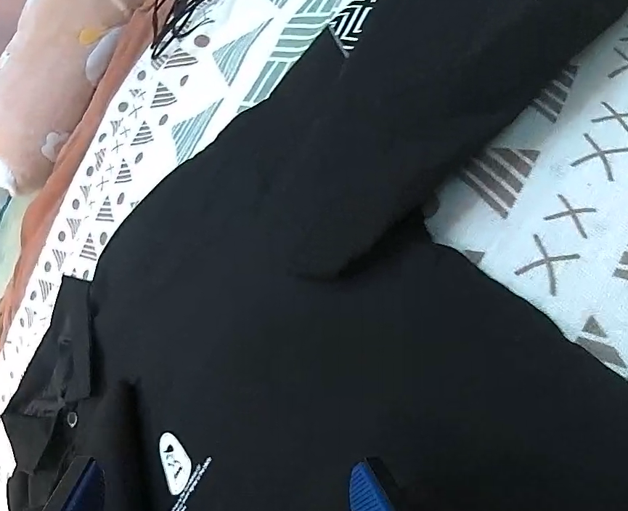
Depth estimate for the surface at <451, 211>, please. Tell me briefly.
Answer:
15.9 centimetres or so.
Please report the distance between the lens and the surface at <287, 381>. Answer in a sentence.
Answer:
It's 19.1 centimetres away.
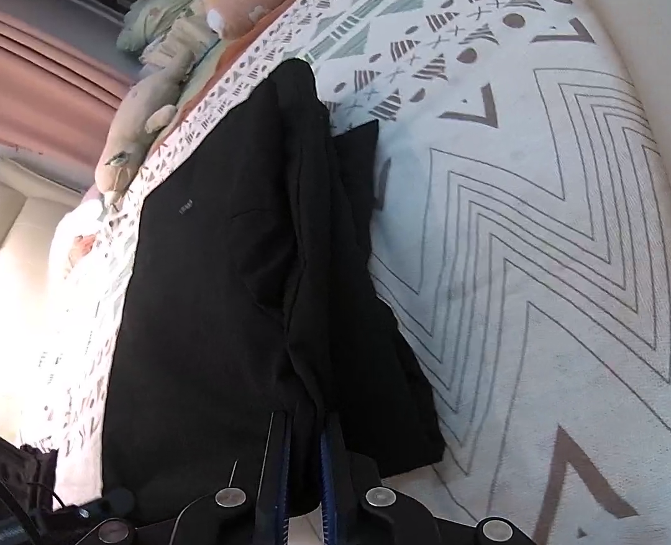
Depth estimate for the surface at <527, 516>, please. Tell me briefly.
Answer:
9.6 centimetres or so.
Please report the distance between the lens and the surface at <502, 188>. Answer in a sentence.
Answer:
It's 16.0 centimetres away.
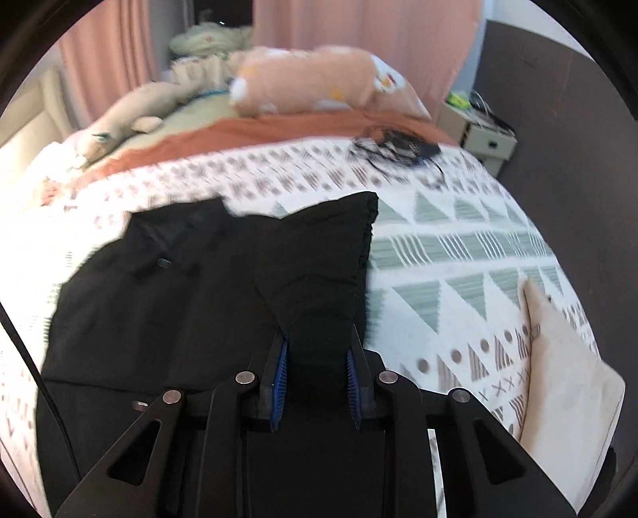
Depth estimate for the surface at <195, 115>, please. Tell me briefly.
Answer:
71.7 centimetres or so.
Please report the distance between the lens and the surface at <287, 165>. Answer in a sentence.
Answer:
It's 46.4 centimetres away.
